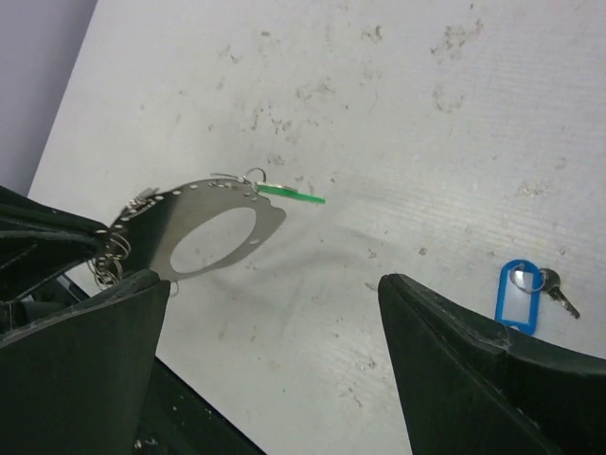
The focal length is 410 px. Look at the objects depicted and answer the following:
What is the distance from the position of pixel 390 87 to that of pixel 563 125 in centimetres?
12.4

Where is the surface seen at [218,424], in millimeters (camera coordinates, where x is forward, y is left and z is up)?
(355, 75, -172)

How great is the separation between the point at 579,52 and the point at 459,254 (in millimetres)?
145

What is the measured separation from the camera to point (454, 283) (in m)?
0.276

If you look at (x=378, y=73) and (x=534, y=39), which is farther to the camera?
(x=378, y=73)

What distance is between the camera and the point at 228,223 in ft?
1.291

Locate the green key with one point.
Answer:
(291, 193)

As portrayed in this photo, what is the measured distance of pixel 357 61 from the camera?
13.76 inches

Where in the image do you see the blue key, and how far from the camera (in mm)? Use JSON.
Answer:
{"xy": [520, 294], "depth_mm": 254}

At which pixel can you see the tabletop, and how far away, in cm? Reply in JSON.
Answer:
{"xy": [449, 123], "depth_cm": 29.8}

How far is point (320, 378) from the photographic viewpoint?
31.3 centimetres

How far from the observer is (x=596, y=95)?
0.254 metres

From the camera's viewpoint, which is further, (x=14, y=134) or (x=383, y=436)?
(x=14, y=134)

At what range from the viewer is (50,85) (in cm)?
64.3

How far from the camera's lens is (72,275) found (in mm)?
524

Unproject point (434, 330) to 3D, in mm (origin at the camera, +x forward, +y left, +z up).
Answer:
(101, -31, -25)

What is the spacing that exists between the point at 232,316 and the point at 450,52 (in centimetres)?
27.8

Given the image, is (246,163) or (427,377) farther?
(246,163)

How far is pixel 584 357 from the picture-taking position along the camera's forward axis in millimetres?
74

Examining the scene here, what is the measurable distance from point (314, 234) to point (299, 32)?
198 millimetres
